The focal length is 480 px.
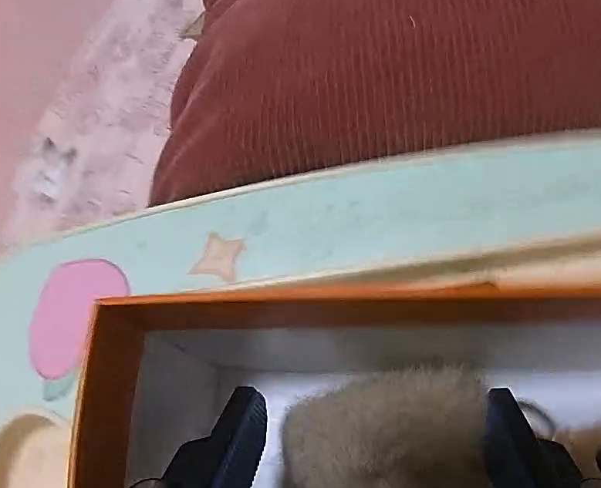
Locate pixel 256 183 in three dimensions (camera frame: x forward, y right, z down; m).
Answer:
(0.177, -0.017, -0.023)

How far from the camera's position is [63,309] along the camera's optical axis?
183 millimetres

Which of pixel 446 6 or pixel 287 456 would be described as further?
pixel 446 6

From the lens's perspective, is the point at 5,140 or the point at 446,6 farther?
the point at 5,140

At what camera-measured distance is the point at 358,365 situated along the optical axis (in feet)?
0.392

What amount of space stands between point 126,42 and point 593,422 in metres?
0.501

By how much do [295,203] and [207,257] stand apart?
0.124 ft

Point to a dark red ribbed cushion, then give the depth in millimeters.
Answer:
(449, 48), 150 millimeters

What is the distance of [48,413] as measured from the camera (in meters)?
0.164

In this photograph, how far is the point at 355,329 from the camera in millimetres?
96

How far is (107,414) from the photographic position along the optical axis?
9.5 centimetres

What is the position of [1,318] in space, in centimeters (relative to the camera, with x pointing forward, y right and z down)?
(19.3, -14.5, 3.2)

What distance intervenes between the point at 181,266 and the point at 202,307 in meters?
0.084

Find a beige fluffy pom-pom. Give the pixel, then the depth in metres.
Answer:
(387, 457), 0.103 metres

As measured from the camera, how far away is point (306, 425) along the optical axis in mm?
116

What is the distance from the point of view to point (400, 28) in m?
0.157

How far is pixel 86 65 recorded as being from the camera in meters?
0.450
